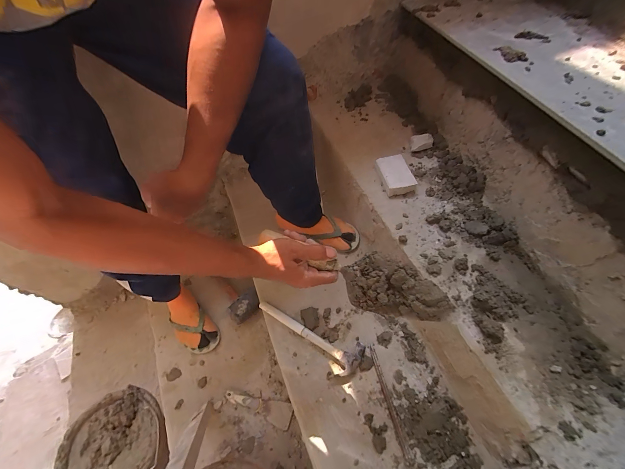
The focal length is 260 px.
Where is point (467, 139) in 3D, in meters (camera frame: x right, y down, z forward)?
(0.407, -0.248, 0.693)

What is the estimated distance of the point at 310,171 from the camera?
596 millimetres

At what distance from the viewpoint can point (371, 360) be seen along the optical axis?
0.61 meters

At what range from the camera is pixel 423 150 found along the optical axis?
792 millimetres

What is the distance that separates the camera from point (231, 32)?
0.34 m

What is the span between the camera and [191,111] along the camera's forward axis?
0.36 metres

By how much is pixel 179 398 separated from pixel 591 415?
34.13 inches

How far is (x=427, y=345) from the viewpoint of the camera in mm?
594

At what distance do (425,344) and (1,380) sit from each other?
207.5 centimetres

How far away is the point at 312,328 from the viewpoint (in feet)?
2.14

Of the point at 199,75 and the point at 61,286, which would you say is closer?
the point at 199,75

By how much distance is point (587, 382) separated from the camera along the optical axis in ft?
1.33

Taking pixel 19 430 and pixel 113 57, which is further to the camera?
pixel 19 430

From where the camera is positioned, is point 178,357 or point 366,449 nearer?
point 366,449

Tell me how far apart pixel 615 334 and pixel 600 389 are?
8.6cm

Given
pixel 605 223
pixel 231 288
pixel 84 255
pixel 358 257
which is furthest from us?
pixel 231 288

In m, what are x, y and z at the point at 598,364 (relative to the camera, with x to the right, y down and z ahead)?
(0.451, 0.204, 0.417)

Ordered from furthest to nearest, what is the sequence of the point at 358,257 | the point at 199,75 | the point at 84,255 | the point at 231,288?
the point at 231,288 → the point at 358,257 → the point at 199,75 → the point at 84,255

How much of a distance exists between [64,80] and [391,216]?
0.65 meters

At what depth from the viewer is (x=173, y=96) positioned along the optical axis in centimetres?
50.2

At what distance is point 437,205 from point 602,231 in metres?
0.29

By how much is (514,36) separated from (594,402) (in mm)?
724

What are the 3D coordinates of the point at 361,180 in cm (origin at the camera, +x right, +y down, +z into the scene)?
(13.9, -15.1, 74.4)
